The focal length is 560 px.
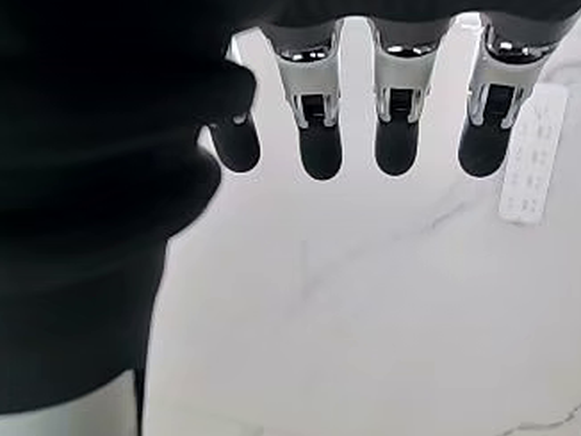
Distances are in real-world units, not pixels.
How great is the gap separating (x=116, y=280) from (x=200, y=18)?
0.030 metres

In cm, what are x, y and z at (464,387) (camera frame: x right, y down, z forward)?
(31.3, 30.7, 97.6)

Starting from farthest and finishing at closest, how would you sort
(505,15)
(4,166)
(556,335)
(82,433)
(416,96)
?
(556,335) > (416,96) > (505,15) > (82,433) > (4,166)

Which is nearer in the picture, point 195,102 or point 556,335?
point 195,102

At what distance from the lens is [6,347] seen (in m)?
0.063

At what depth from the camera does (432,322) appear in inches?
38.18

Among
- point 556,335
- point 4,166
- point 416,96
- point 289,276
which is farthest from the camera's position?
point 289,276

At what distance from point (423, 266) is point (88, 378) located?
0.918 meters

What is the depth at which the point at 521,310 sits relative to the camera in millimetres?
897

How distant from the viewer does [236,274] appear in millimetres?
1122

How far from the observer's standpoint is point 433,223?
3.026 feet

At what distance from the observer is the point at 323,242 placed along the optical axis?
102.1 centimetres

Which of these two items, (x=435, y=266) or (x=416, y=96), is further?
(x=435, y=266)

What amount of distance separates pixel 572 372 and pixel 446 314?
8.99 inches

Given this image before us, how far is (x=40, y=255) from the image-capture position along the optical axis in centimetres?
5.7

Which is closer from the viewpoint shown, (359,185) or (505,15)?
(505,15)

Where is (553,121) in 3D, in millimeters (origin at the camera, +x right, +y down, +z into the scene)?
(379, -140, 783)

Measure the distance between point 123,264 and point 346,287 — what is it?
0.974 m

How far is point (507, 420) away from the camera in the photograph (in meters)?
0.959

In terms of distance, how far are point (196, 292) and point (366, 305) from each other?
1.200 feet

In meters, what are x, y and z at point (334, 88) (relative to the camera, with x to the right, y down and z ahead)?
(0.014, -0.041, 0.178)

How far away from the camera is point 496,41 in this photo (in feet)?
0.368

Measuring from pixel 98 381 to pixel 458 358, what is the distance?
979 mm
